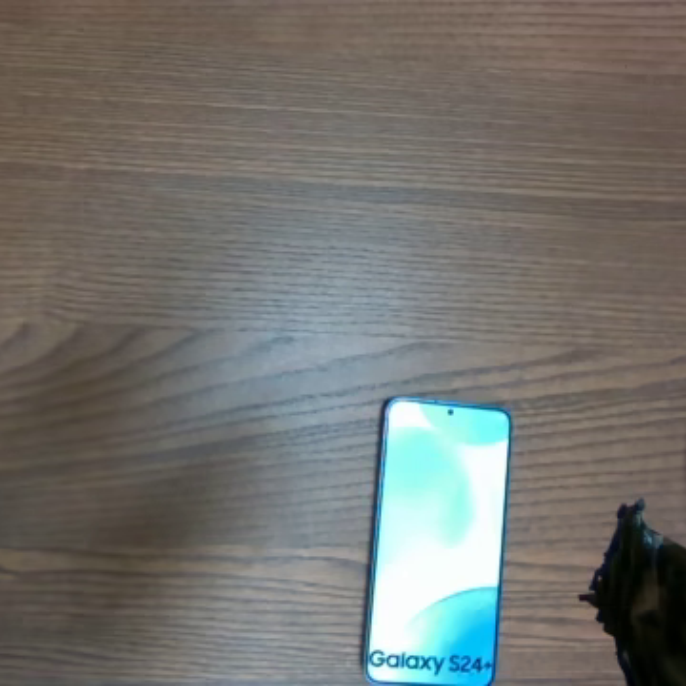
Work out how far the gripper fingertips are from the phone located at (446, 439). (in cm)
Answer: Straight-line range from the fingertips to the phone located at (446, 439): 27.6 cm.
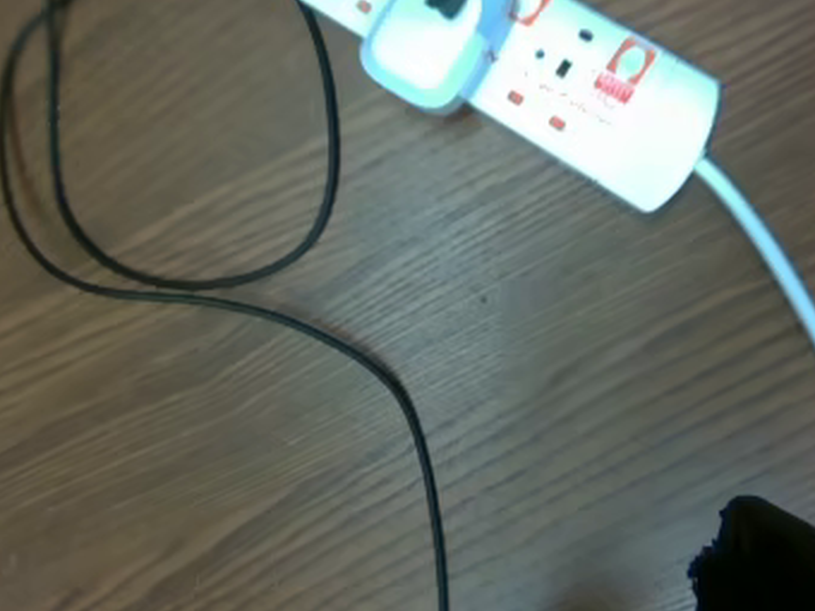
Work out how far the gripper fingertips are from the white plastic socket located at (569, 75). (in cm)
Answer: Straight-line range from the fingertips to the white plastic socket located at (569, 75): 29.6 cm.
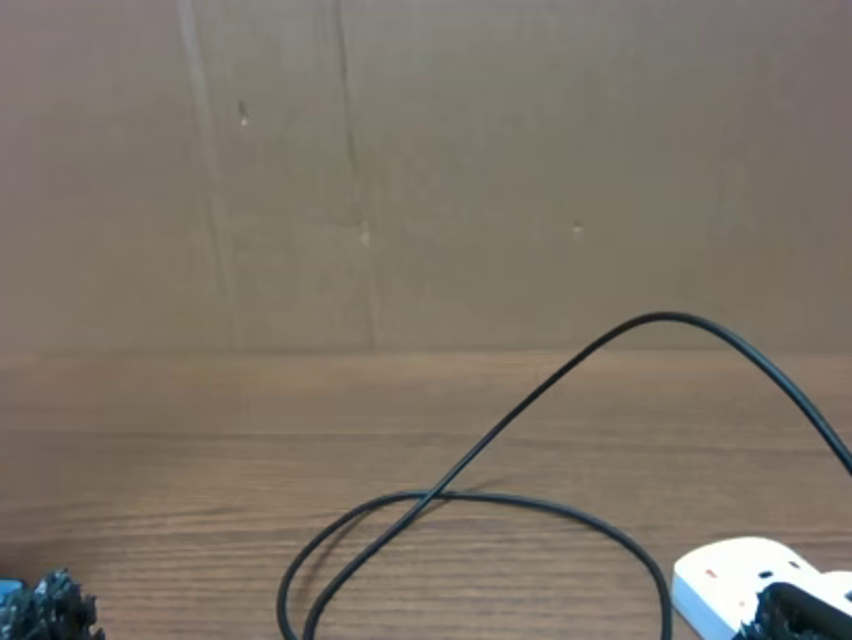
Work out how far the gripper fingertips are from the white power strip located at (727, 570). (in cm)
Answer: Straight-line range from the fingertips to the white power strip located at (727, 570): 26.5 cm.
